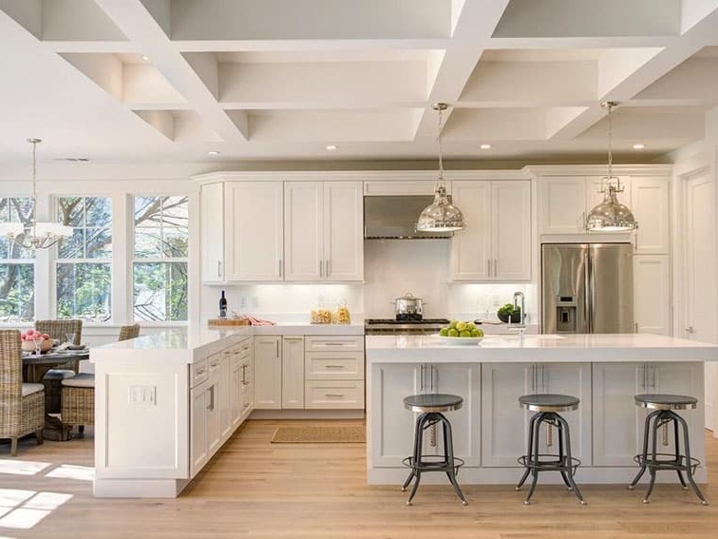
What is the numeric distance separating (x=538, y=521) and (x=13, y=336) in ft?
13.0

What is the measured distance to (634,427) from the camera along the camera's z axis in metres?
4.55

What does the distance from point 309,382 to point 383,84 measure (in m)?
3.26

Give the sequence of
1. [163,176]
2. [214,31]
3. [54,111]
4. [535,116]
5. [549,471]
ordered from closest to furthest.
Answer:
[214,31] < [549,471] < [54,111] < [535,116] < [163,176]

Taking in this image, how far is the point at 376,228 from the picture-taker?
7.04 m

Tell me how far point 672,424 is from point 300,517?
2.61 m

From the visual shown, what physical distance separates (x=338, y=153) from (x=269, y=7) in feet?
11.2

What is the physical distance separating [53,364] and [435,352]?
4.06 metres

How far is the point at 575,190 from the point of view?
6.94 meters

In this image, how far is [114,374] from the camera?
13.8ft

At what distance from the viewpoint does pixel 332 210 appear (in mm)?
7151

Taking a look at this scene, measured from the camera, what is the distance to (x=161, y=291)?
302 inches

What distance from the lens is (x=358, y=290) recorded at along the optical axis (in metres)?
7.55

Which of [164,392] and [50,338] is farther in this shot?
[50,338]

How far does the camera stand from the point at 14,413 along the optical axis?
17.4ft

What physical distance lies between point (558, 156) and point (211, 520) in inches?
206

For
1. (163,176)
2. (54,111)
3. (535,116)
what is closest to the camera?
(54,111)

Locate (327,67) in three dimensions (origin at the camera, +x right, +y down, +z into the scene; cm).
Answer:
(-23, -144, 487)

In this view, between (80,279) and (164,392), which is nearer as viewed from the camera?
(164,392)

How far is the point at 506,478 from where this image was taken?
4532 mm

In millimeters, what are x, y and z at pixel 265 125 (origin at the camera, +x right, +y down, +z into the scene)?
(-850, -1312, 6196)

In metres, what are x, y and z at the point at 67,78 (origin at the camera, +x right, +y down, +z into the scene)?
(-1.89, -1.24, 4.43)

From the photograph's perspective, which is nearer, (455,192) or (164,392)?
(164,392)
